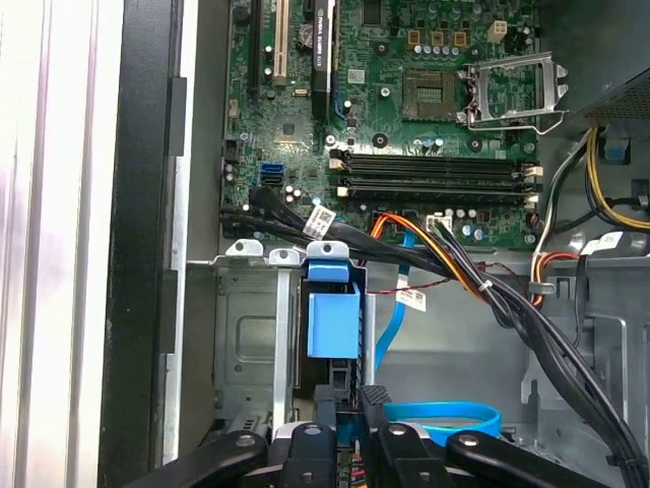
1. If you stretched a string from the spot at column 83, row 182 straight to the spot at column 72, row 157, how long would it be, in metres? Answer in JSON.
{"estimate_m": 0.023}
2. What's the depth of the spot at column 83, row 182 in this frame, in metres? Answer in JSON.
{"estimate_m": 0.327}
3. More than 0.16 metres between the camera and the spot at column 72, row 157? Answer in JSON.
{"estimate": true}
4. how far is it the spot at column 412, row 158 to the spot at column 215, row 260
I need it in metres. Answer in JSON.
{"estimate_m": 0.192}
5. When you look at this photo, can you tell me which of the two, the spot at column 463, row 279 or the spot at column 412, row 158, is positioned farther away from the camera that took it? Answer in JSON.
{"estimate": "spot at column 412, row 158"}
6. How far does the spot at column 575, row 175 lie from the point of view of this shot, in metres? Answer in JSON.
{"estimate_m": 0.321}
7. Which is closer to the camera if you compare the spot at column 54, row 44 and the spot at column 215, row 260? Answer in JSON.
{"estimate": "spot at column 215, row 260"}
8. Judging from the image, how far is the spot at column 575, row 175 from the spot at column 463, row 279, in metres? Answer in JSON.
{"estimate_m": 0.153}
